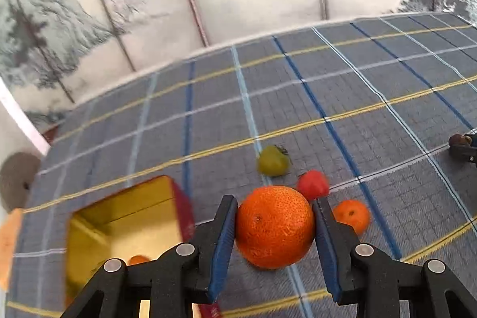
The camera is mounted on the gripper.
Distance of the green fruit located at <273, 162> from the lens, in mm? 282 millimeters
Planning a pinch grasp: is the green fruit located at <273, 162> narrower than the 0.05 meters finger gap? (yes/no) yes
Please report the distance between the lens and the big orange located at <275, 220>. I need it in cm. 9.9 centimeters
